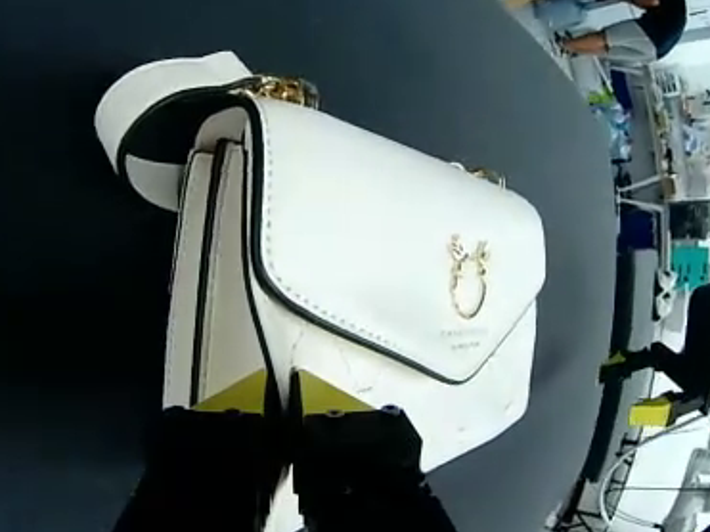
Work out how far pixel (255,56) is from the gold clasp @ (467,274). Report lengths in inches.
Answer: Roughly 5.0 in.
Tell me how far into the scene the bag @ (379,255) sits, measured from the camera. Report lengths in inches.
Answer: Roughly 4.8 in.
For this image, determine the depth of the gold clasp @ (467,274). Report lengths in inches.
Answer: Roughly 6.0 in.
Guess how far pixel (557,245) is from the lens. Report lengths in inches.
Answer: Roughly 15.8 in.
